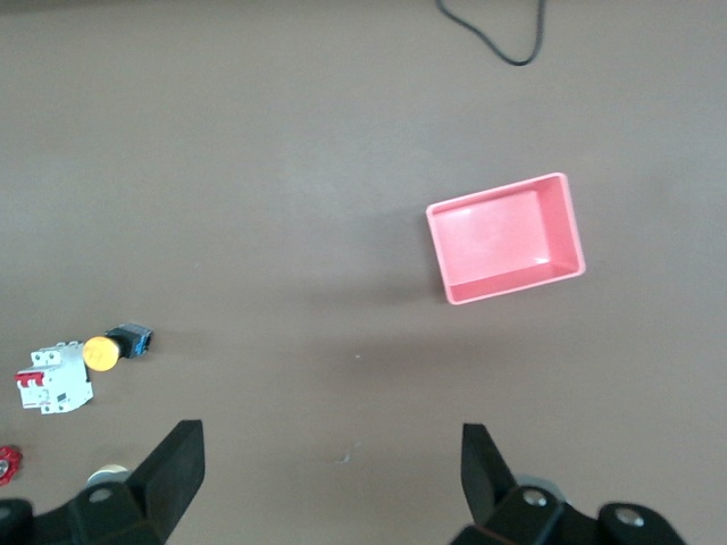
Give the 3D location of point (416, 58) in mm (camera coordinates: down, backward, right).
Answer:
(-249, -504, 57)

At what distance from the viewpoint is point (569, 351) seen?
0.532m

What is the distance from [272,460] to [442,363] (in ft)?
0.830

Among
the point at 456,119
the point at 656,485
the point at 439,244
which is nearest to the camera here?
the point at 439,244

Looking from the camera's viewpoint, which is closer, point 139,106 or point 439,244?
point 439,244

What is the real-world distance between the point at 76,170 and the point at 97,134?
2.05 inches

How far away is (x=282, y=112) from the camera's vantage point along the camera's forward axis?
0.518 m

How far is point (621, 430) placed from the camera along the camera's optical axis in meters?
0.539

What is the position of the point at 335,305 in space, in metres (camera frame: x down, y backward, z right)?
(0.039, -0.540, -0.038)

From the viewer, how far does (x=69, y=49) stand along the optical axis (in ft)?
1.714

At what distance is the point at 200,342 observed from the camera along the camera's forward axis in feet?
1.815

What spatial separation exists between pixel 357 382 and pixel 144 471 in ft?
1.451

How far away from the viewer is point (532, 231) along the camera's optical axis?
1.697ft

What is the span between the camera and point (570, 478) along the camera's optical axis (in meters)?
0.548

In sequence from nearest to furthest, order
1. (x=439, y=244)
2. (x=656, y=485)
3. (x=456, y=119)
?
(x=439, y=244), (x=456, y=119), (x=656, y=485)

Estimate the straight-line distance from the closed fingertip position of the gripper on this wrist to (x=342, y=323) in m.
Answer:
0.378

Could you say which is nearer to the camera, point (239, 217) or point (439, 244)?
point (439, 244)

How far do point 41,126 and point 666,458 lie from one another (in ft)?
2.861

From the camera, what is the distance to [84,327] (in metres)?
0.559

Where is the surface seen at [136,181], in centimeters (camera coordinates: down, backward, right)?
(-11.4, -53.5, -28.1)

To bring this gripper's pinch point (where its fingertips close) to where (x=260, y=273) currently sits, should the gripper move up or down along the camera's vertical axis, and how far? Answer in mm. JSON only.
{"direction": "up", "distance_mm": 61}

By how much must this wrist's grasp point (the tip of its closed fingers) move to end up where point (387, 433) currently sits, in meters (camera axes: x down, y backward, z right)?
(0.141, -0.390, 0.038)

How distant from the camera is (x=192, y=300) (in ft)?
1.798

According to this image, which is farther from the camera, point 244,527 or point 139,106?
point 244,527

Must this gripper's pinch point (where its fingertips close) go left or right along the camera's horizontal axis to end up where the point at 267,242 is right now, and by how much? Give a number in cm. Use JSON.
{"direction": "left", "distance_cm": 11.0}

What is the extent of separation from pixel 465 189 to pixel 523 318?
0.171 m

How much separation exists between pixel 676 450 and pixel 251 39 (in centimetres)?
71.5
